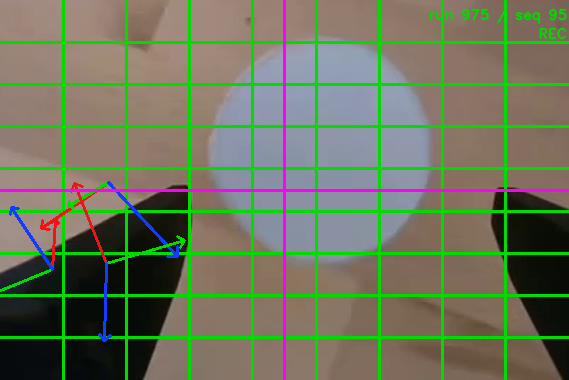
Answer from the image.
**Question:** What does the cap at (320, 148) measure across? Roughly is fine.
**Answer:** 0.04 meters

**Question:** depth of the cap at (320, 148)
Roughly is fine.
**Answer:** 0.09 meters

